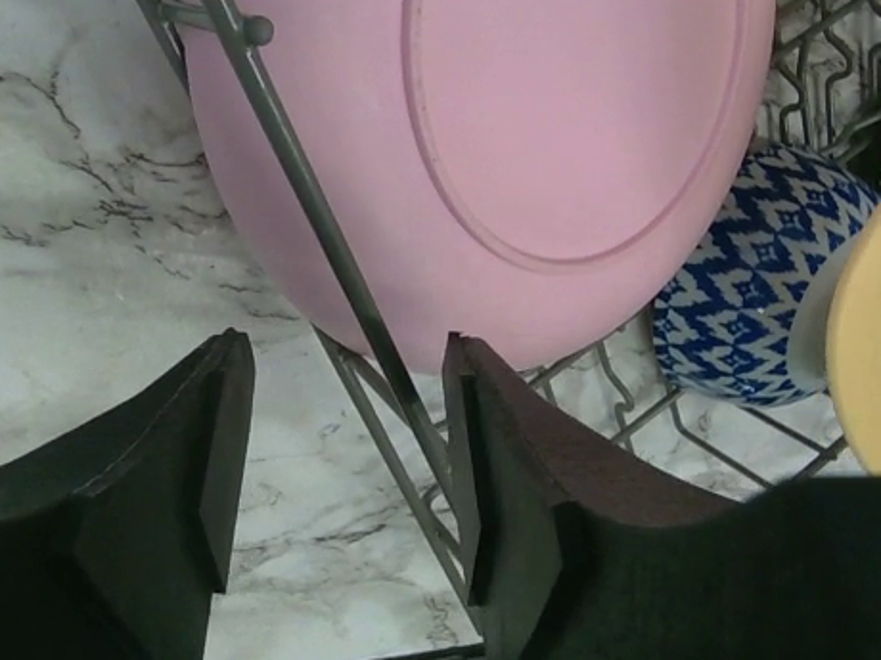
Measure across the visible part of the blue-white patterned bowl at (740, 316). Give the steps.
Physical size ≈ 10.3 cm
Edge pixels: (725, 396), (795, 149)
Apparent size = √((795 - 725)² + (396 - 149)²) = 257 px
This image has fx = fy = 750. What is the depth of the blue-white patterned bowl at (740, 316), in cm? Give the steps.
Depth = focal length · physical size / apparent size = 750 · 10.3 / 257 = 30.1 cm
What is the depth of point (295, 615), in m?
0.29
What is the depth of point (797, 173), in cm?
28.9
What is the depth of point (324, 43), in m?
0.15
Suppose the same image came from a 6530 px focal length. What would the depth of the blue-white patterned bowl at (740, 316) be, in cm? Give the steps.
Depth = focal length · physical size / apparent size = 6530 · 10.3 / 257 = 261.7 cm
